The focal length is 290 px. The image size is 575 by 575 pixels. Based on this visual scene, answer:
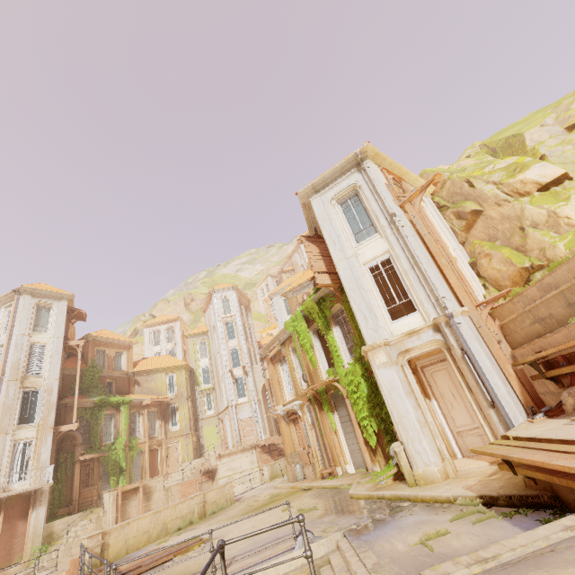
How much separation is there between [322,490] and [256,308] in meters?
57.9

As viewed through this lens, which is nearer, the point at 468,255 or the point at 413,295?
the point at 413,295

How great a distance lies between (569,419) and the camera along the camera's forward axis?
649 cm

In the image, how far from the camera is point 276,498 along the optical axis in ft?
49.2

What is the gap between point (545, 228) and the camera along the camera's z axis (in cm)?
1135

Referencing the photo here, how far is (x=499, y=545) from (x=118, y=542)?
48.3ft

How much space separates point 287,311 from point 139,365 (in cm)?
2043

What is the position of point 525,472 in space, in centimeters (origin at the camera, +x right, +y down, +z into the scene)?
(463, 360, 560)

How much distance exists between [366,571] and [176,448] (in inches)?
1343

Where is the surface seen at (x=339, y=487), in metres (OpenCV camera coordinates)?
(2.30, 8.90, 12.80)

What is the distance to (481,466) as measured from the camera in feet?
29.7

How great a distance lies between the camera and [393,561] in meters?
5.40

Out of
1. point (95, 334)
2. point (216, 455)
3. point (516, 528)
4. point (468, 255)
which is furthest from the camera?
point (95, 334)

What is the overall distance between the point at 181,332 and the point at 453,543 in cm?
5062

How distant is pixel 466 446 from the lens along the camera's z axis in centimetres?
1079

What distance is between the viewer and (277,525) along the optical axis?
12.0 feet

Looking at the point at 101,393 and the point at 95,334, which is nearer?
the point at 101,393

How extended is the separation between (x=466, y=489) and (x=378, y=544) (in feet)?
9.45

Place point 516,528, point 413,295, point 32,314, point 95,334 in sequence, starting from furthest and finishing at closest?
point 95,334 → point 32,314 → point 413,295 → point 516,528

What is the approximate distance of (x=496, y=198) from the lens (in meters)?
13.1

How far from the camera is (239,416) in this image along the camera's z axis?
112 feet

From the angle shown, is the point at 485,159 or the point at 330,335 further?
the point at 485,159

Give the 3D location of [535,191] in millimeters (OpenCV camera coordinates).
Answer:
(10517, -4051, 12172)
